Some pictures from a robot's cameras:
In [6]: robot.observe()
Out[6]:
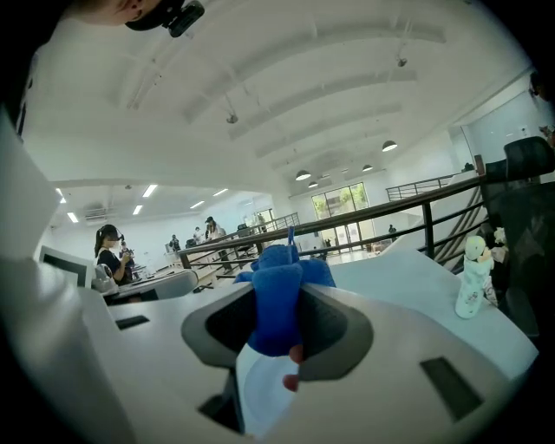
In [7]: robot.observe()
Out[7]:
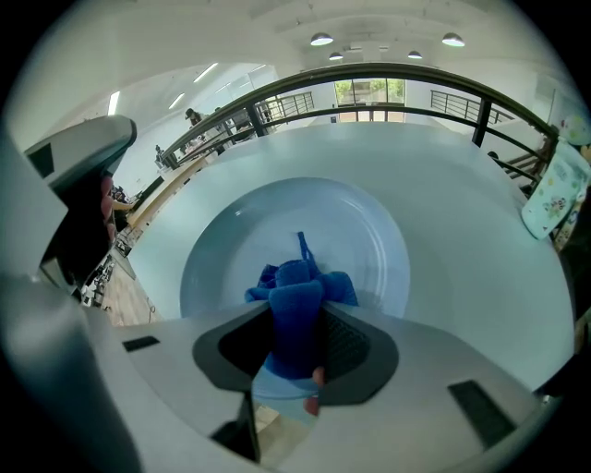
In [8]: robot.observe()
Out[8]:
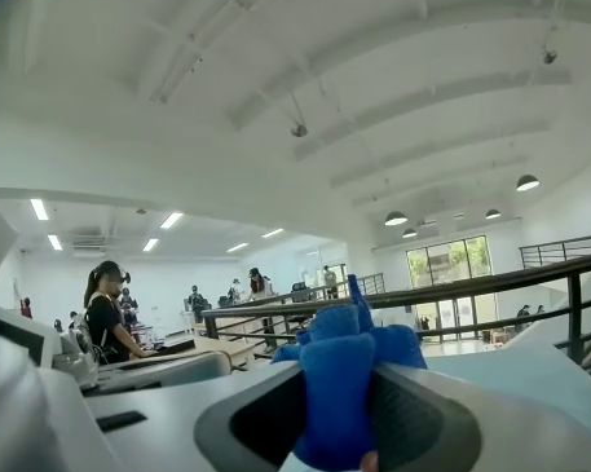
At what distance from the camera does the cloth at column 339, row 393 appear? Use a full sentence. Along the camera's viewing axis, the cloth at column 339, row 393 is 0.08 m out.
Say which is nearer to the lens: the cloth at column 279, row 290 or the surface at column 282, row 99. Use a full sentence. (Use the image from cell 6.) The cloth at column 279, row 290 and the surface at column 282, row 99 differ in depth, and the closer of them is the cloth at column 279, row 290.
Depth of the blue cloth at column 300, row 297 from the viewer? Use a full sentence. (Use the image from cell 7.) The camera sees the blue cloth at column 300, row 297 at a depth of 0.09 m.
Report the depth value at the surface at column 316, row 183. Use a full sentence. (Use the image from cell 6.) Relative to the camera, the surface at column 316, row 183 sits at a depth of 6.43 m.
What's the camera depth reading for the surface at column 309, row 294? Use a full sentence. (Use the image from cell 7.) The camera sees the surface at column 309, row 294 at a depth of 0.09 m.
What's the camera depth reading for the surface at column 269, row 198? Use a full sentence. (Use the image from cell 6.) The range from the camera to the surface at column 269, row 198 is 5.96 m.
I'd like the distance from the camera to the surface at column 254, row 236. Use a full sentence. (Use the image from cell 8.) The surface at column 254, row 236 appears at a camera distance of 6.74 m.
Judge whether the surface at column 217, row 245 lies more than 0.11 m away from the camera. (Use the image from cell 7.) yes
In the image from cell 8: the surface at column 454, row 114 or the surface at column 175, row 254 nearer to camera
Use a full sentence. Comparing the surface at column 454, row 114 and the surface at column 175, row 254, the smaller distance from the camera belongs to the surface at column 454, row 114.
